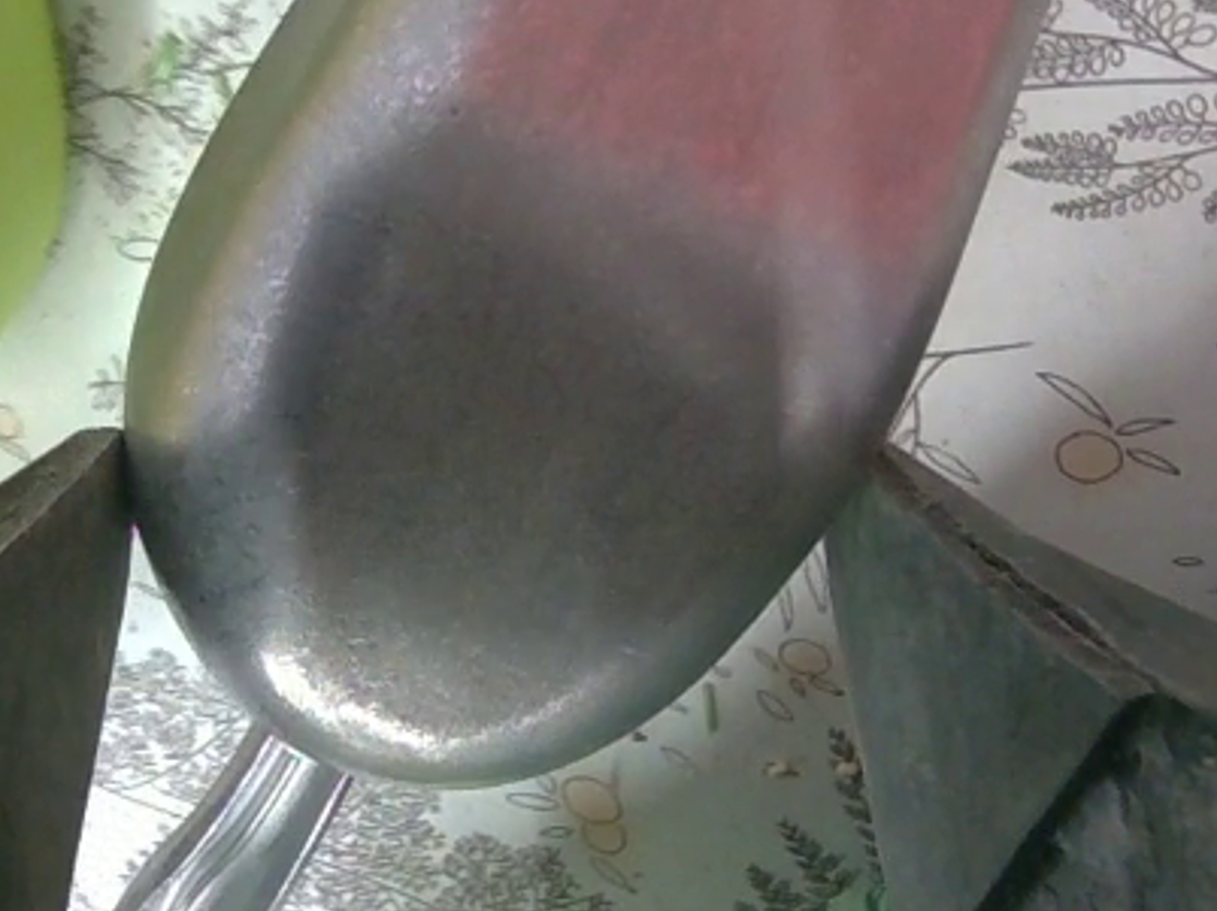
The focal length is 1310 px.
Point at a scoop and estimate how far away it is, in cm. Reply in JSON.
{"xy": [619, 167], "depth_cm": 11.6}
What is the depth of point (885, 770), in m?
0.122
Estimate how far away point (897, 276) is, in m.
0.120
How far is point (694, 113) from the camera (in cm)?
11.7
